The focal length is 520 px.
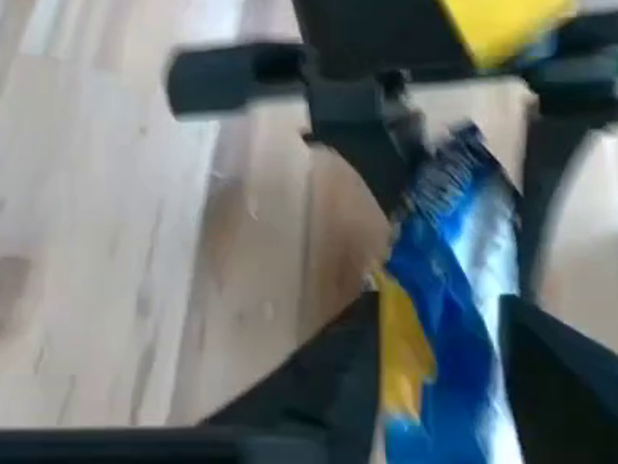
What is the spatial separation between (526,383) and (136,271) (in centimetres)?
17.3

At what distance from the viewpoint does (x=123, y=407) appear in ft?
0.655

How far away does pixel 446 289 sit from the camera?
0.111 m

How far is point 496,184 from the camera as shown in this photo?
0.474 ft

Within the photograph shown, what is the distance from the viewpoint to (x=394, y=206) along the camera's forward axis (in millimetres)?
167

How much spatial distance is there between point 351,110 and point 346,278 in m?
0.098

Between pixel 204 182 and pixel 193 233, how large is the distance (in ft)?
0.081

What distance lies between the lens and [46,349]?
0.203 m

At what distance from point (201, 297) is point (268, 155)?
0.241 feet

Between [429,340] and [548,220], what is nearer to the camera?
[429,340]

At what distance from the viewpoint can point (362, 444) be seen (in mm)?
78

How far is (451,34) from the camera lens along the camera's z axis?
0.091 metres

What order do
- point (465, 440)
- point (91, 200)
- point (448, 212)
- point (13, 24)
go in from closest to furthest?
1. point (465, 440)
2. point (448, 212)
3. point (91, 200)
4. point (13, 24)

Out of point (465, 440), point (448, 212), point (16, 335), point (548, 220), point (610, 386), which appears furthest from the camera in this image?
point (16, 335)

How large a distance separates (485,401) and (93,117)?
0.678 feet

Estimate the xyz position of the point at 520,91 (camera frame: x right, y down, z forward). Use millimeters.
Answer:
(128, -85, 296)

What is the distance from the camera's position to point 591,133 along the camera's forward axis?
0.422 feet

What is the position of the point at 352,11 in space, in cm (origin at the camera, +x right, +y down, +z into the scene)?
(0.8, -4.1, 9.6)

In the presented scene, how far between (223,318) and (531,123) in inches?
5.57

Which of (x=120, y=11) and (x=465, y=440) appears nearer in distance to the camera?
(x=465, y=440)

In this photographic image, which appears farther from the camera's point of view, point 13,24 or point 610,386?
point 13,24

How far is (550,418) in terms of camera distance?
0.237ft

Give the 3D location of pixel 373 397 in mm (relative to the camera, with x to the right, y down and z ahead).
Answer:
(11, 28, 88)
